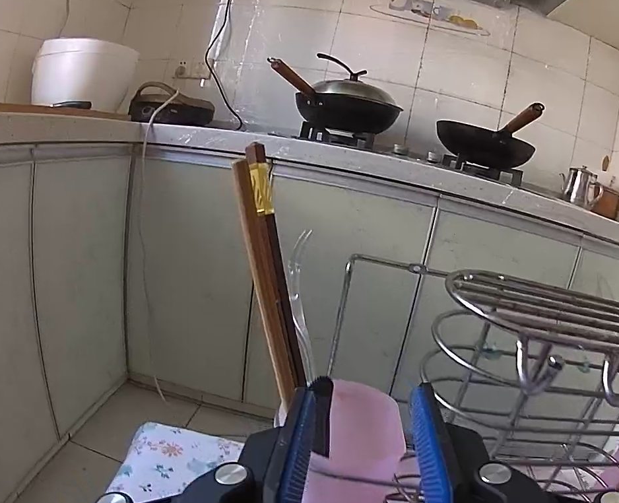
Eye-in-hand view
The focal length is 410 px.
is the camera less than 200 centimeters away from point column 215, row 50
yes

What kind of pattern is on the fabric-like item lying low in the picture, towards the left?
It has a pattern of small flowers on a white background.

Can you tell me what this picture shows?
It shows a tiled kitchen with pans on a stove along a counter, seen from behind a gripper that is reaching towards a pink cup of utensils beside a wire rack.

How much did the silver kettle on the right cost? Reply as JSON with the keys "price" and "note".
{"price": null, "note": "The photo doesn't show what the kettle cost, so I can't tell."}

